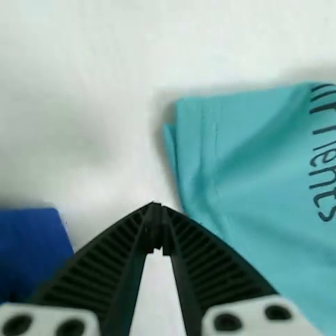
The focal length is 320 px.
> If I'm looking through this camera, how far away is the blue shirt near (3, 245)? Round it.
The depth is 15 centimetres.
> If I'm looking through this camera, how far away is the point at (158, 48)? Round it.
The depth is 14 centimetres.
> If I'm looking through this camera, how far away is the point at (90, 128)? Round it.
The depth is 15 centimetres.
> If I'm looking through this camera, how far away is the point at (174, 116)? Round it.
The depth is 15 centimetres.
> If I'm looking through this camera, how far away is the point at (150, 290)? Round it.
The depth is 19 centimetres.
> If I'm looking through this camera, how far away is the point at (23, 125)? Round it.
The depth is 15 centimetres.
